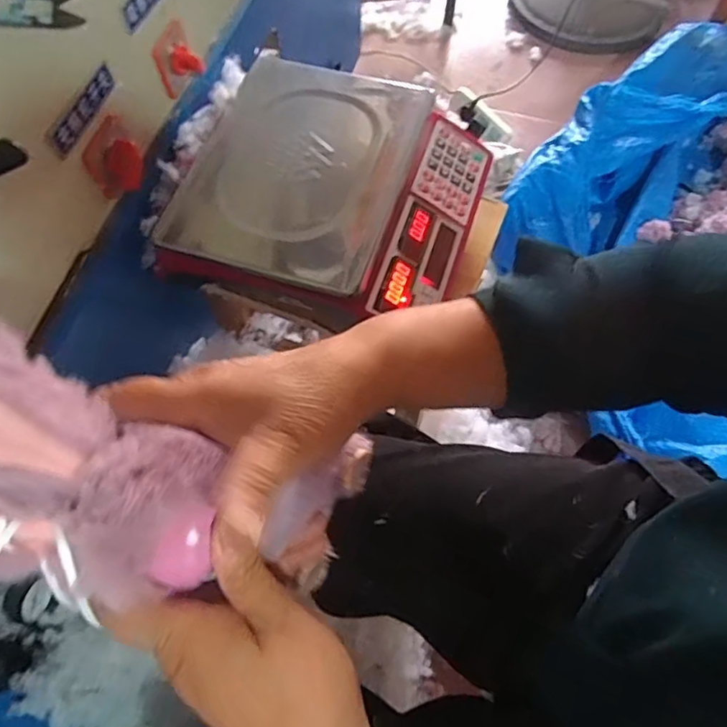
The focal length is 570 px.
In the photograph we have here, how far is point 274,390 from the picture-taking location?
0.251 m

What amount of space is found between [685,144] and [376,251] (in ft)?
3.513

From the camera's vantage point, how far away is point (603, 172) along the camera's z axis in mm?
1201

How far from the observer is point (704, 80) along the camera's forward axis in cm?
132.3

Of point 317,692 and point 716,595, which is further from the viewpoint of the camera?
point 317,692

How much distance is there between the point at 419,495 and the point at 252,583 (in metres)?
0.224

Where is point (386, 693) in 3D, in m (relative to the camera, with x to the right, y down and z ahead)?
(0.032, 0.467, 0.810)

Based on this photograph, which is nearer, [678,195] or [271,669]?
[271,669]

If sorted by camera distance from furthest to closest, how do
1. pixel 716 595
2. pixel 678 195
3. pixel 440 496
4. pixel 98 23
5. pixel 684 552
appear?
pixel 678 195, pixel 98 23, pixel 440 496, pixel 684 552, pixel 716 595

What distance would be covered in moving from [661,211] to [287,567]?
1.213 meters

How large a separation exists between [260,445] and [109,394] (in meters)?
0.073

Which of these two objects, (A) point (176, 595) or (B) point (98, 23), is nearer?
(A) point (176, 595)

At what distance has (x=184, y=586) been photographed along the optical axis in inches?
9.85

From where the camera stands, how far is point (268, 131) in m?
0.669

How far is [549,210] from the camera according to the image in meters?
1.079

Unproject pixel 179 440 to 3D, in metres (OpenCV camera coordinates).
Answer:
(-0.076, 0.032, 0.236)

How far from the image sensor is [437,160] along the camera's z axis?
66.5cm

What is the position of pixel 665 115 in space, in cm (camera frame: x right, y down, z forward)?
(65.7, -53.9, 122.0)

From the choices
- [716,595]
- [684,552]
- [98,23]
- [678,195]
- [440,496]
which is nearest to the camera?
[716,595]

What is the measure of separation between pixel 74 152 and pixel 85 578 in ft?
1.389

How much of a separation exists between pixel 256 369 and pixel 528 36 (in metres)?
1.598

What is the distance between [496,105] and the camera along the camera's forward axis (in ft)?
4.477

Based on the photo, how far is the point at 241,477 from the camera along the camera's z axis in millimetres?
219
